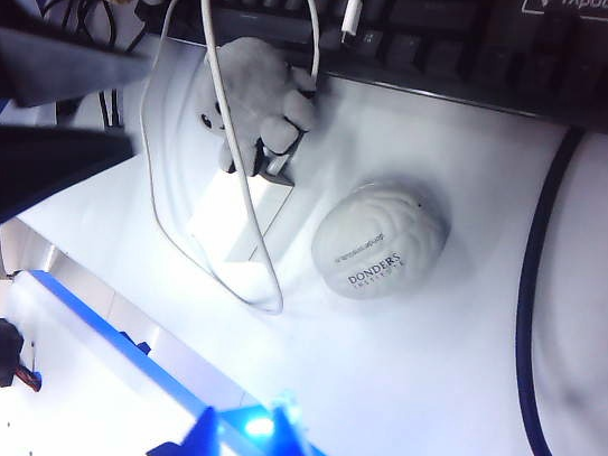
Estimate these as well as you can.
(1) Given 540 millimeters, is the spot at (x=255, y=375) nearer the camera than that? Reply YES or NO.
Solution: YES.
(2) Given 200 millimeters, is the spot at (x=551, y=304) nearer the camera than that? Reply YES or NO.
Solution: NO.
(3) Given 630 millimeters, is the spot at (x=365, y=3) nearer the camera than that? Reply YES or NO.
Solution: YES.
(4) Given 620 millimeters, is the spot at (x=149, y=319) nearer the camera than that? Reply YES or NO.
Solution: YES.
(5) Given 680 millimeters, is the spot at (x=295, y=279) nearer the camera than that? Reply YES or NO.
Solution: YES.
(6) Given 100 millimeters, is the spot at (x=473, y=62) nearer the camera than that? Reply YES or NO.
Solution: NO.
